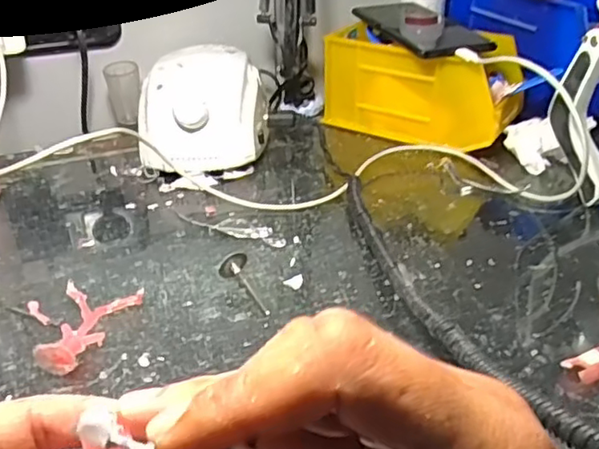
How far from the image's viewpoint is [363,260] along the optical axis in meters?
0.43

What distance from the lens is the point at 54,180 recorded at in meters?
0.53

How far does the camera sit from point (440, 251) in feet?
1.43

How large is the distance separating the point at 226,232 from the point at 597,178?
0.28 m

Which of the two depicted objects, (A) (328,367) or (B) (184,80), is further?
(B) (184,80)

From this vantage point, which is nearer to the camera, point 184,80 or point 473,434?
point 473,434

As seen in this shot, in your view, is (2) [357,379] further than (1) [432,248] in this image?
No

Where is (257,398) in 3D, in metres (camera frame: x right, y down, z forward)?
(-0.009, 0.036, 0.132)

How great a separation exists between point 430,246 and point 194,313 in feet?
0.56

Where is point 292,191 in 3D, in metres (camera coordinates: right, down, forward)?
(-0.006, -0.027, 0.515)

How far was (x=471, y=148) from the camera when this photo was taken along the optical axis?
54.8cm

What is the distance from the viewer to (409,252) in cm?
43.8

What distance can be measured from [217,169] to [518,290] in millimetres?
252

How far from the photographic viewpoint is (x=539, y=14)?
60.1 centimetres

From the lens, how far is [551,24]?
587mm

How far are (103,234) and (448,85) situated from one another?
31.2 centimetres

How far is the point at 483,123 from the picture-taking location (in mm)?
545

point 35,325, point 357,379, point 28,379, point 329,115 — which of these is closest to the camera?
point 357,379

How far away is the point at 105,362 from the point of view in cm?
34.3

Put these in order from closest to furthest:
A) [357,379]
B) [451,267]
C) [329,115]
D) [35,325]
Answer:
[357,379], [35,325], [451,267], [329,115]

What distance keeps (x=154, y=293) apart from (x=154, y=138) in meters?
0.17

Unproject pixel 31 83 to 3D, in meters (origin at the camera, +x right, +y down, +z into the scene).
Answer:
(-0.249, -0.131, 0.589)

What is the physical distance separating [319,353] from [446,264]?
12.27 inches
